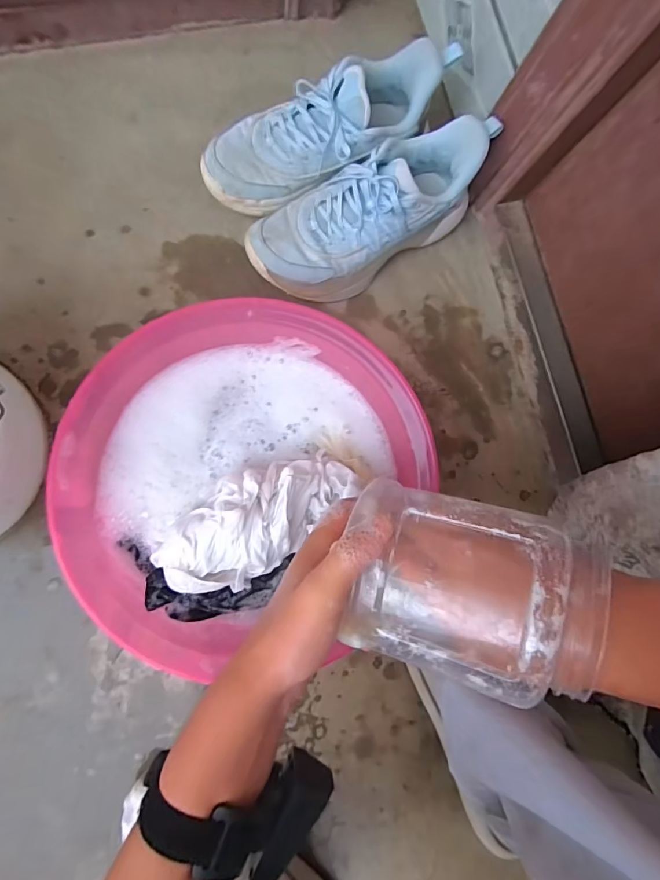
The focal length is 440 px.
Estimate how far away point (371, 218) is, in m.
0.441
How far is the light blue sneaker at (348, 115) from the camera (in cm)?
49.7
